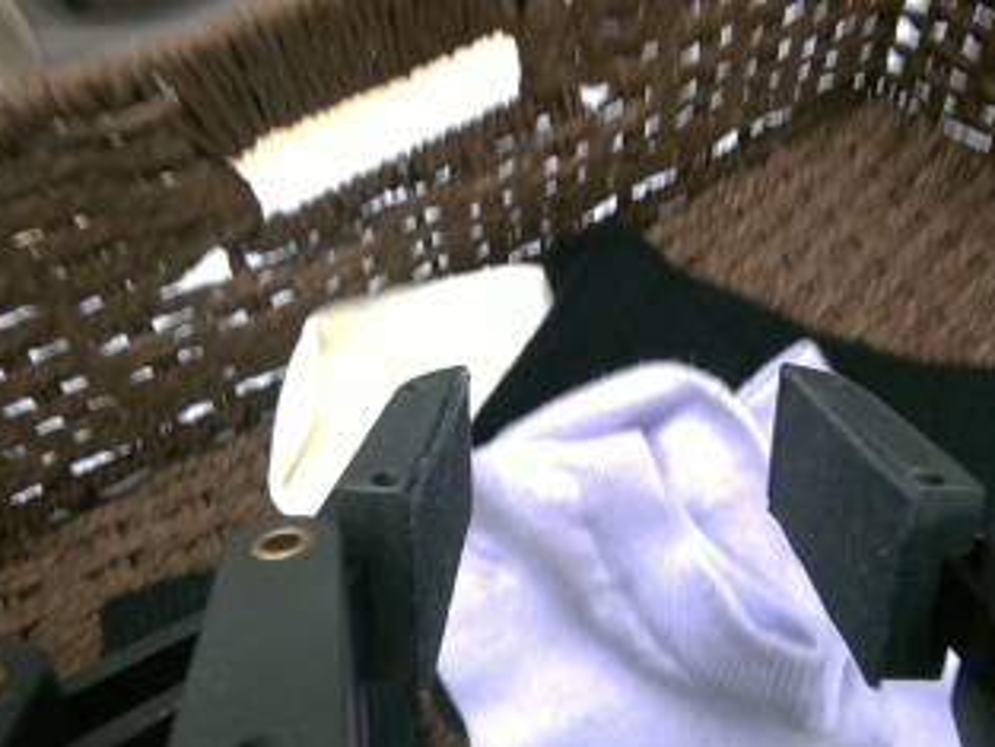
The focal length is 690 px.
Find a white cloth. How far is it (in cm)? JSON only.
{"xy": [452, 322], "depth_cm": 20.6}
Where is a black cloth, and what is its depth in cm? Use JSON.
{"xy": [637, 313], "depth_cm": 17.4}
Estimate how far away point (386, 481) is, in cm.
7.7
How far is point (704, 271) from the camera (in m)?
0.230
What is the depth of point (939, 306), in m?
0.215
